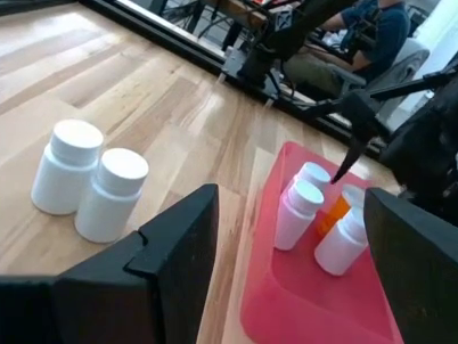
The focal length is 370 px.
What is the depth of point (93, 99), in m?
0.46
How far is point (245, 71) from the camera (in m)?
0.75
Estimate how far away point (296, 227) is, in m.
0.38
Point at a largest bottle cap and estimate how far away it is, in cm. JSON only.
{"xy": [122, 171], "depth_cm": 27.2}
